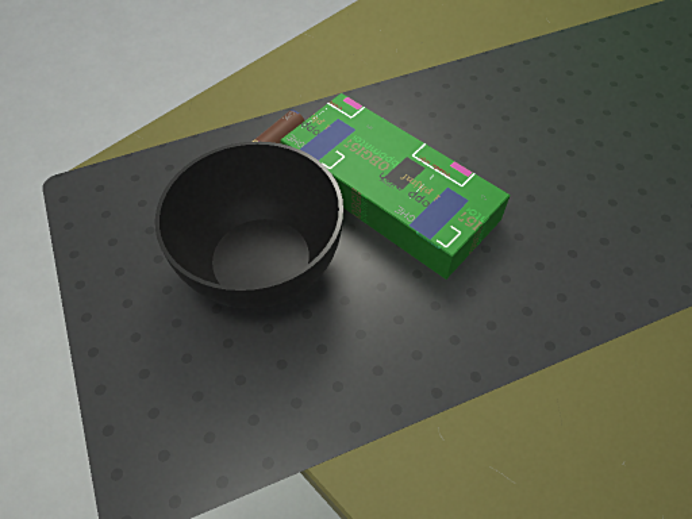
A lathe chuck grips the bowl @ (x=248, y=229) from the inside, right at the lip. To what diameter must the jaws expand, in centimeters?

Around 11.7 cm.

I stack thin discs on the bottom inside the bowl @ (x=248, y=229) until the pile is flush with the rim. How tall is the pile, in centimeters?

Around 5.8 cm.

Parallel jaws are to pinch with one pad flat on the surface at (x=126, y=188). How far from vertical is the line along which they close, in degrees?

Around 0°.

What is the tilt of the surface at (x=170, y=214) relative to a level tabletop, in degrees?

Around 83°.

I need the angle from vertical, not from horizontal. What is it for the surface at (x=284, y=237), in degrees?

Around 90°.

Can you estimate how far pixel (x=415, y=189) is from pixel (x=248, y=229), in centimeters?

Around 13.0 cm.

